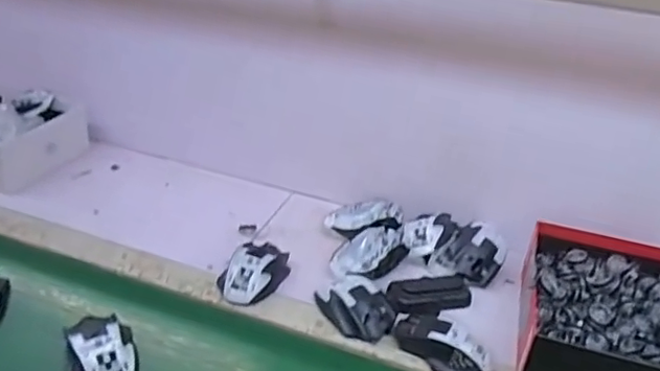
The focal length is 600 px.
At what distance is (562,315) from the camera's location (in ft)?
2.344

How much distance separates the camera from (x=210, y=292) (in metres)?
0.782

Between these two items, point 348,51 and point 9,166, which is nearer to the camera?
point 9,166

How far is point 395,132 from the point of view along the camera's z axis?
120.6cm

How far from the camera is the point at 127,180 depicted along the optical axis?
1.001 meters

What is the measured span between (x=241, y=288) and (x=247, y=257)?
0.044 m

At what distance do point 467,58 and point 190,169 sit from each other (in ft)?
1.831

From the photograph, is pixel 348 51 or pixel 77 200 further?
pixel 348 51

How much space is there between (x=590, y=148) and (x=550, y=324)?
1.680 feet

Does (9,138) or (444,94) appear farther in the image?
(444,94)

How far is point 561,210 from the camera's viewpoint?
1.140 metres

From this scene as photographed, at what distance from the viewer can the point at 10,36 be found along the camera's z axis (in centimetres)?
114.5

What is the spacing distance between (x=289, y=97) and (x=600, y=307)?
680mm

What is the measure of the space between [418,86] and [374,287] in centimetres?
53.9

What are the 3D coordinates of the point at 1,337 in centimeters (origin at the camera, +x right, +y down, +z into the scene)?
(-38.0, 17.5, 69.1)

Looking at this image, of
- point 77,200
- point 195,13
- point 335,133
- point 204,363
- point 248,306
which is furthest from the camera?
point 335,133

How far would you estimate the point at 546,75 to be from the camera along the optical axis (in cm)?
111.0

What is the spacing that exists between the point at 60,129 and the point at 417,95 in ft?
2.176

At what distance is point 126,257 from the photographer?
0.823m

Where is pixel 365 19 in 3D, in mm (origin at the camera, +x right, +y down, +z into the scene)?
(67, -312, 1126)

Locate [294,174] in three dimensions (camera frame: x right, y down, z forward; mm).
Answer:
(-72, -23, 1216)

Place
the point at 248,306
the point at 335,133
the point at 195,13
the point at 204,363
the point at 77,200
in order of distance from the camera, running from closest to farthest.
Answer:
the point at 204,363 < the point at 248,306 < the point at 77,200 < the point at 195,13 < the point at 335,133

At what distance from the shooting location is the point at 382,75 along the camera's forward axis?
1.171 meters
